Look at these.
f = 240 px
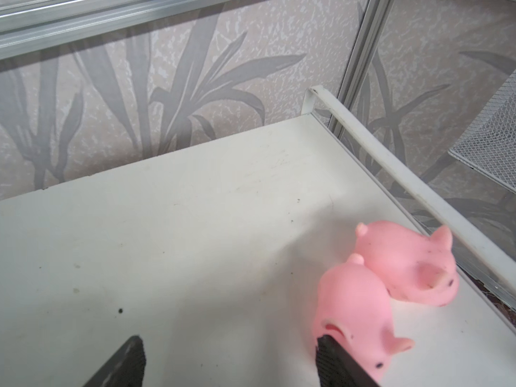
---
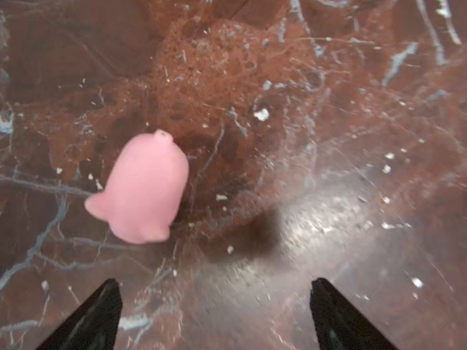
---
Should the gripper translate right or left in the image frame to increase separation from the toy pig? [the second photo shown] Right
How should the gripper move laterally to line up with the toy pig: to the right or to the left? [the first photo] Right
